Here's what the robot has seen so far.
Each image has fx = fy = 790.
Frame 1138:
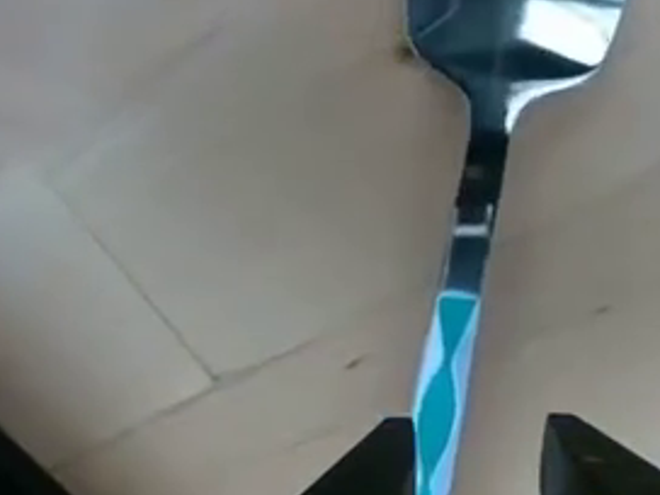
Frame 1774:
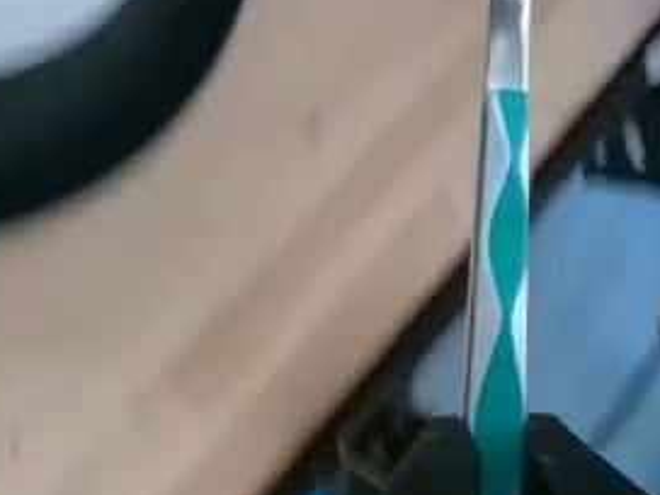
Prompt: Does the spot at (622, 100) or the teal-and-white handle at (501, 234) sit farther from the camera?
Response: The spot at (622, 100)

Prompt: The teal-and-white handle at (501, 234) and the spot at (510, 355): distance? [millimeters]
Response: 18 millimetres

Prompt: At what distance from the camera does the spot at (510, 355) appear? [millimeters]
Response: 100 millimetres

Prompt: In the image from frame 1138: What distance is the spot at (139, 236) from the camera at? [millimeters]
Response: 127 millimetres

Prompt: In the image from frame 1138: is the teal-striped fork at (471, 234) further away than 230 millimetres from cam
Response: No

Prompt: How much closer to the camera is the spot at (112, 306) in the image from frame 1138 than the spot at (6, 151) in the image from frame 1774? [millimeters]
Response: 136 millimetres

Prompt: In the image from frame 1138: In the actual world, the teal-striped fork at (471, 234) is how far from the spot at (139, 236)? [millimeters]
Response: 52 millimetres

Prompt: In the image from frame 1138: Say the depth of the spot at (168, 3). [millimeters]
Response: 111 millimetres

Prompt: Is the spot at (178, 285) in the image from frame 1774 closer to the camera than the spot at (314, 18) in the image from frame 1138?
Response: No

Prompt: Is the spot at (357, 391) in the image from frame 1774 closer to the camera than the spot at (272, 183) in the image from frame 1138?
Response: No

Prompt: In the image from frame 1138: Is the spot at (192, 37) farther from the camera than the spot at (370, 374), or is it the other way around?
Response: The spot at (370, 374)

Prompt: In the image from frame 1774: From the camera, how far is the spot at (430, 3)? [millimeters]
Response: 409 millimetres

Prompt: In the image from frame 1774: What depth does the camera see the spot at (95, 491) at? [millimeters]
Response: 343 millimetres

